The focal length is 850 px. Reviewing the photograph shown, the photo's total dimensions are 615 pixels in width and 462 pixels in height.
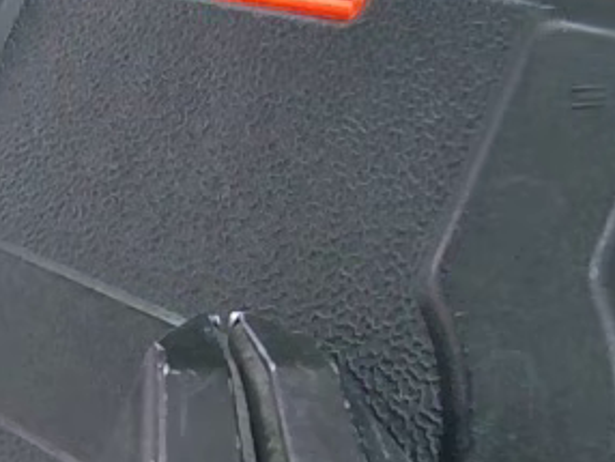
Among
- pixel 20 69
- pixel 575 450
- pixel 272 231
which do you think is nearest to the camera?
pixel 575 450

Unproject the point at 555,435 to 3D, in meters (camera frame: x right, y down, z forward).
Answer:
(0.029, 0.024, 0.104)

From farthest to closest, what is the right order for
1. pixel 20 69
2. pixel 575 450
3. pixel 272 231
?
pixel 20 69 > pixel 272 231 > pixel 575 450

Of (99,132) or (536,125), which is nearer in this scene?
(536,125)

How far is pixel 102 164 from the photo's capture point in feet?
0.462

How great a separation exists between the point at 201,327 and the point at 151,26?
0.260ft

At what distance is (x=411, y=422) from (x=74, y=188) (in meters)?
0.068

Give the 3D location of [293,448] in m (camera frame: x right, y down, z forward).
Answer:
(-0.001, 0.017, 0.068)

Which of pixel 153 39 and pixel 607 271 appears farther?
pixel 153 39

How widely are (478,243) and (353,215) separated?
0.056 ft

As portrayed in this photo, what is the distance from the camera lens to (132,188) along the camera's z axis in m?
0.136

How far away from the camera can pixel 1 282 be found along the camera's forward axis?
13.8 cm

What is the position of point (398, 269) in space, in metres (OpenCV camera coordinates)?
(0.012, 0.005, 0.117)

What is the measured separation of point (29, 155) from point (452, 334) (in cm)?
8.1

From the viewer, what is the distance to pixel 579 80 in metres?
0.122

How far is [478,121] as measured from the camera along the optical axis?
0.403 feet

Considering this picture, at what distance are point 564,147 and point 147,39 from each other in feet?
0.232

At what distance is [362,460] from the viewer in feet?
0.227

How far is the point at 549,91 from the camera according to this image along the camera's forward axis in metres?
0.122

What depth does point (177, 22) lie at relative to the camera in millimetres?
147

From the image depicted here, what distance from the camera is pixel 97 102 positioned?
0.147 m

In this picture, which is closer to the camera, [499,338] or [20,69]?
[499,338]
